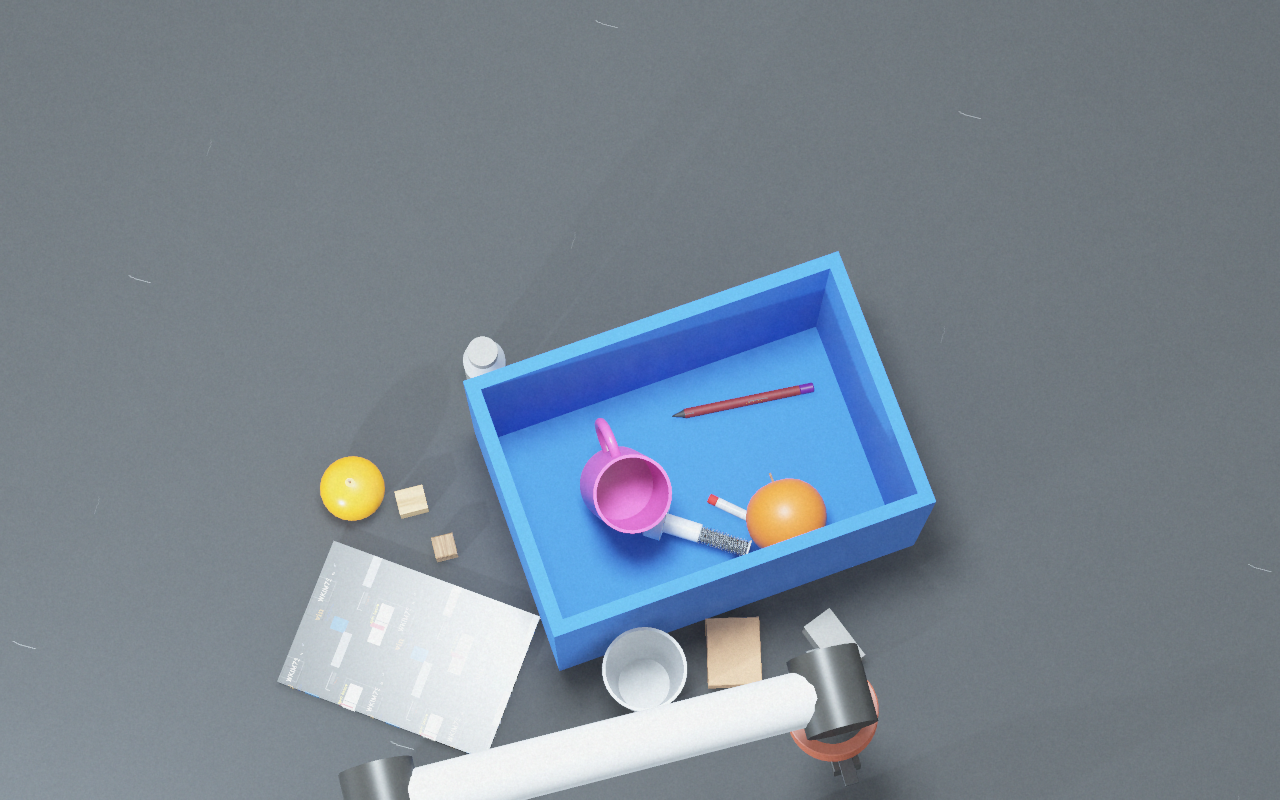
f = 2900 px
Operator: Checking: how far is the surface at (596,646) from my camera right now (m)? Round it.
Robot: 2.8 m
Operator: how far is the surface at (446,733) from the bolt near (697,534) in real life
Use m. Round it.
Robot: 0.3 m
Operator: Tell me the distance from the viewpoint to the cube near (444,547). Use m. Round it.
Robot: 2.9 m
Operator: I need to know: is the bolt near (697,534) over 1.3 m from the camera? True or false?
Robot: true
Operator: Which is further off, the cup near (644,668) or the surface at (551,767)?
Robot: the cup near (644,668)
